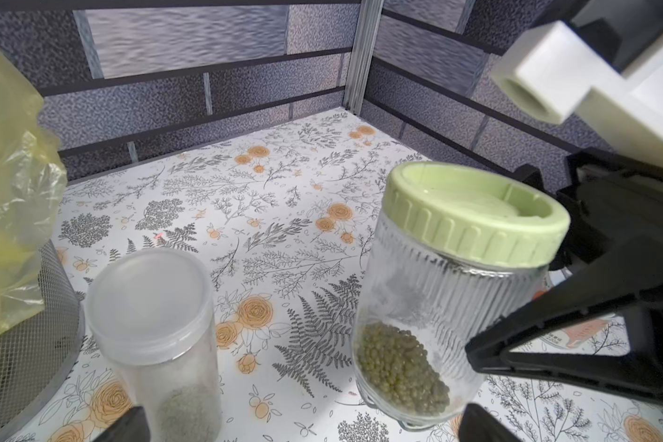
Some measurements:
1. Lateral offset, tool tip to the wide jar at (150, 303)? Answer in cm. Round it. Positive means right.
-7
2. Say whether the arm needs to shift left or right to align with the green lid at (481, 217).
right
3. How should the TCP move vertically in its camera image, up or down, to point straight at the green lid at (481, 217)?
up
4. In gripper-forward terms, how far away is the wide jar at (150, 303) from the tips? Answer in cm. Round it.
5
